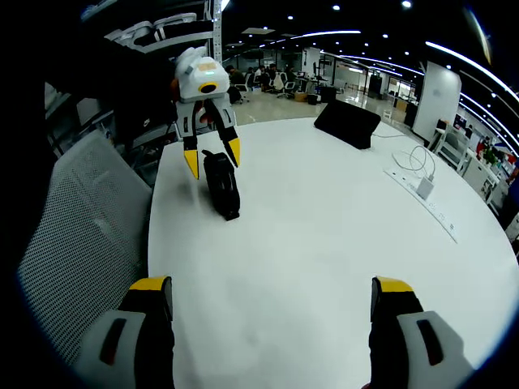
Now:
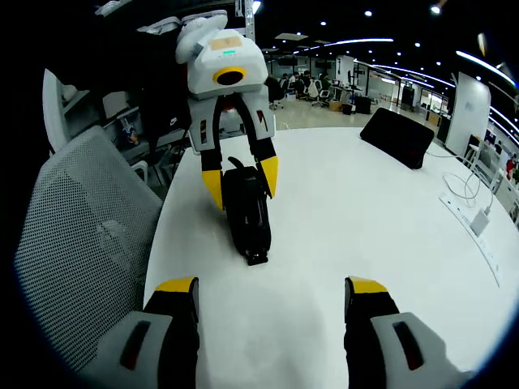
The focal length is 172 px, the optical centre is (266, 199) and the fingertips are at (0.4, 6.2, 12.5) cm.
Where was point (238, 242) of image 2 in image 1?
[217, 204]
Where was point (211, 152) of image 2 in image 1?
[190, 138]
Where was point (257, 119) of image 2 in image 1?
[223, 114]
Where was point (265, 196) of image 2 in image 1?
[233, 169]
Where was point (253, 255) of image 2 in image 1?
[229, 213]
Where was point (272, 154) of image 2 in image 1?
[235, 136]
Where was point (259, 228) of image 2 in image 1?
[231, 191]
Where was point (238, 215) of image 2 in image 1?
[215, 182]
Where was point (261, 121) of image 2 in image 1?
[226, 115]
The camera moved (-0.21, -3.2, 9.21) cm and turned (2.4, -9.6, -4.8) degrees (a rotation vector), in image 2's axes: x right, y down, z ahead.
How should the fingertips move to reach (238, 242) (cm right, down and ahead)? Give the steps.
Same point in image 1: (217, 204)
Lens distortion: small
Without the rotation = (217, 204) rotated by (-2.4, 9.6, 4.8) degrees = (246, 208)
Parallax in y = 208 - 242 = -34 px
Pixels from centre = 208 - 199 = 9 px
Depth = (focal length · move down - pixels from centre · move ahead) / parallax = (172 · (-3.2) - 9 · 9.21) / (-34) = (-550.4 - 82.89) / (-34) = -633.29 / (-34) = 18.6 cm
Right of the camera ≈ -3.0 cm
Down from the camera ≈ 4.9 cm
From the fingertips = (right, down, depth) - fingertips = (-3.0, 4.9, 18.6) - (0.4, 6.2, 12.5) = (-3.4, -1.3, 6.1) cm
If I closed now, would that point be between the fingertips? no
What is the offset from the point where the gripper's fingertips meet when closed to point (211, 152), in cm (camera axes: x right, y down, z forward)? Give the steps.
Same point in image 1: (190, 138)
Lens distortion: too large to triangulate
Depth by eye ≈ 17.1 cm
Right of the camera ≈ -5.8 cm
Down from the camera ≈ -4.9 cm
From the fingertips = (right, down, depth) - fingertips = (-5.8, -4.9, 17.1) - (0.4, 6.2, 12.5) = (-6.2, -11.1, 4.6) cm
If I closed now, would that point be between the fingertips? no
